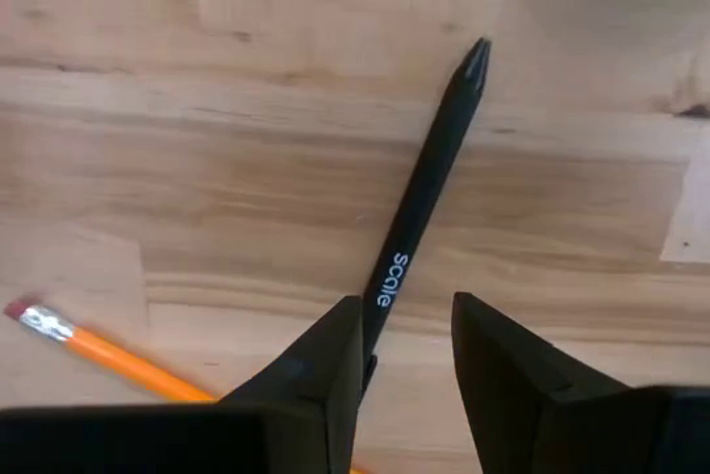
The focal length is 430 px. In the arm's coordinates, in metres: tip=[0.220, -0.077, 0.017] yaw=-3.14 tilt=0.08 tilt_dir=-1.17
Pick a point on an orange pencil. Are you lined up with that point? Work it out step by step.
Orange pencil: at (108, 348)
Going straight down, the gripper lands at: (398, 269)
Gap right in the image: about -0.097 m
Gap up in the image: about -0.029 m
Image right, in the arm's axes = (cos(yaw), sin(yaw)) = (cos(-3.14), sin(-3.14)) = (-1.000, -0.002)
Image up, in the arm's axes = (-sin(yaw), cos(yaw)) = (0.002, -1.000)
Move = gap right * image right + gap up * image up = -0.097 * (-1.000, -0.002) + (-0.029) * (0.002, -1.000) = (0.097, 0.029) m
Target = tip + move = (0.220, -0.077) + (0.097, 0.029) = (0.317, -0.048) m
Distance to move = sqrt(0.097^2 + 0.029^2) = 0.101 m
Lined up (within 0.02 m)? 0.101 >= 0.02, so no
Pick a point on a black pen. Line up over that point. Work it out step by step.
Black pen: at (422, 198)
Going straight down, the gripper lands at: (398, 269)
Gap right in the image: about 0.007 m
Gap up in the image: about 0.023 m
Image right, in the arm's axes = (cos(yaw), sin(yaw)) = (cos(-3.14), sin(-3.14)) = (-1.000, -0.002)
Image up, in the arm's axes = (-sin(yaw), cos(yaw)) = (0.002, -1.000)
Move = gap right * image right + gap up * image up = 0.007 * (-1.000, -0.002) + 0.023 * (0.002, -1.000) = (-0.007, -0.023) m
Target = tip + move = (0.220, -0.077) + (-0.007, -0.023) = (0.213, -0.100) m
Distance to move = sqrt((-0.007)^2 + (-0.023)^2) = 0.024 m
Already lined up (within 0.02 m)? 0.024 >= 0.02, so no
